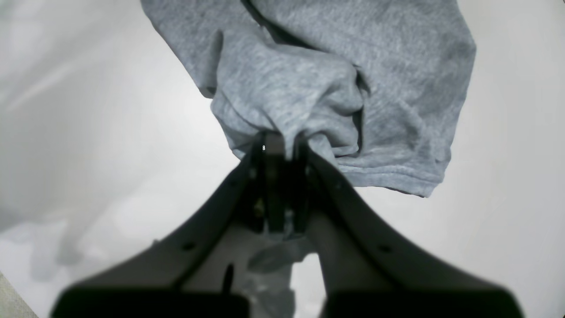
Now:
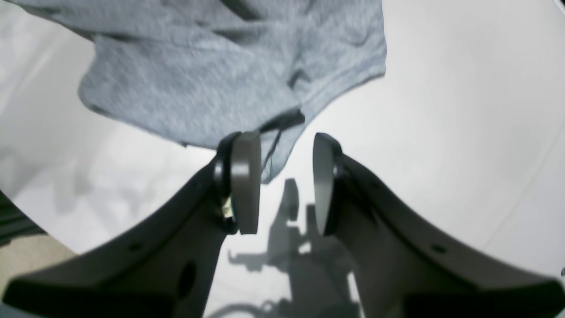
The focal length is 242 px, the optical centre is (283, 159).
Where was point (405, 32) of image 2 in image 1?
[476, 157]
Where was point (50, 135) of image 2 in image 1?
[22, 203]
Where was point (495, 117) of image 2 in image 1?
[533, 257]
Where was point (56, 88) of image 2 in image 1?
[41, 140]
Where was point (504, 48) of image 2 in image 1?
[556, 190]
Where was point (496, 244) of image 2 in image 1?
out of view
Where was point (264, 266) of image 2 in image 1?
out of view
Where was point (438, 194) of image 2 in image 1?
out of view
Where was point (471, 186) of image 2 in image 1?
out of view
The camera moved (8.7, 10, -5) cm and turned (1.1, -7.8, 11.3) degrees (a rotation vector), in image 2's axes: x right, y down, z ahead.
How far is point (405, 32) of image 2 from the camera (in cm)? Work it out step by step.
Same point in image 1: (476, 157)
Lens distortion: small
Corrected for the turn = (476, 157) rotated by (-1.1, 7.8, -11.3) degrees = (532, 115)
Disparity in x = 532 - 405 = 127 px
Pixels from centre = 532 - 283 = 249 px
Depth = (focal length * move right - pixels from centre * move ahead) / disparity = (242 * 8.7 - 249 * (-5)) / 127 = (2105.4 - (-1245)) / 127 = 3350.4 / 127 = 26.4 cm
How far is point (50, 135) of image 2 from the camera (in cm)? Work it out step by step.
Same point in image 1: (22, 203)
Lens distortion: small
Corrected for the turn = (22, 203) rotated by (-1.1, 7.8, -11.3) degrees = (95, 244)
Disparity in y = 244 - 135 = 109 px
Pixels from centre = 244 - 159 = 85 px
Depth = (focal length * move down - pixels from centre * move ahead) / disparity = (242 * 10 - 85 * (-5)) / 109 = (2420 - (-425)) / 109 = 2845 / 109 = 26.1 cm
